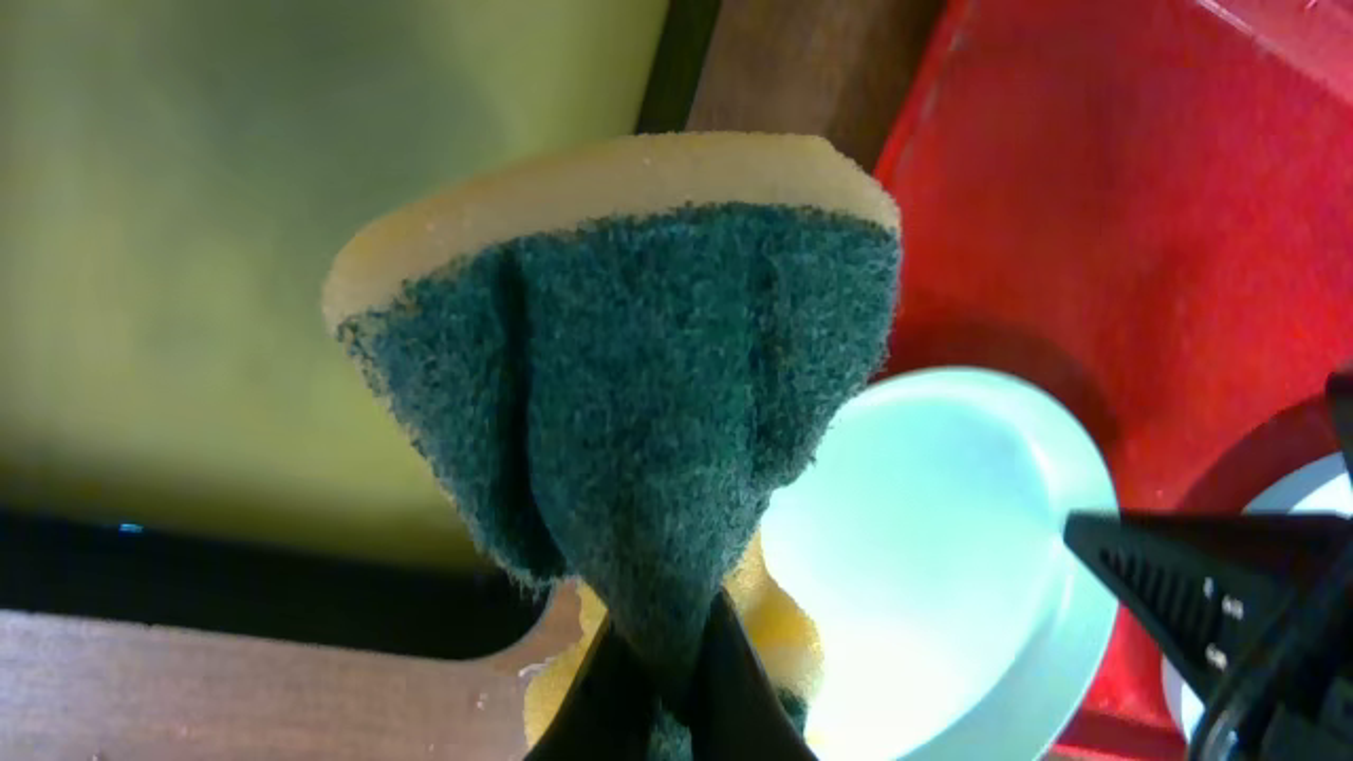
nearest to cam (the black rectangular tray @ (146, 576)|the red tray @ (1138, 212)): the black rectangular tray
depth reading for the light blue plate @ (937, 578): 273 mm
